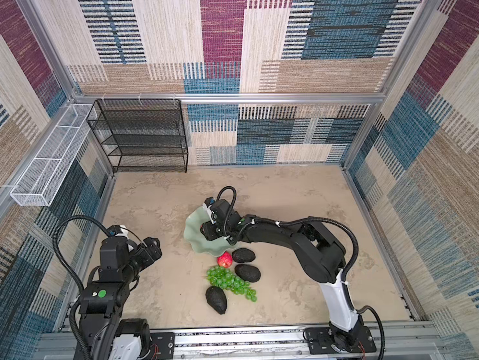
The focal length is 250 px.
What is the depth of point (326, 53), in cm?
85.8
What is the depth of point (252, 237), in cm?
70.6
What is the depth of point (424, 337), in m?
0.773
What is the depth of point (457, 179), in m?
0.683
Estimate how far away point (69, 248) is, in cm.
92.3
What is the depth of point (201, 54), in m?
0.851
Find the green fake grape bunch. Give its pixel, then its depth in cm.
(218, 275), 86.0 cm
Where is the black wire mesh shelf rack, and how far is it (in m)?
(140, 135), 1.127 m
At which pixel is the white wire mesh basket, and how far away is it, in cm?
(39, 184), 71.6 cm
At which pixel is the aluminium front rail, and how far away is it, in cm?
(274, 352), 73.9 cm
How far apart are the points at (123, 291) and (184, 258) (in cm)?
42.6
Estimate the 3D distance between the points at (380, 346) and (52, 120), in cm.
126.1
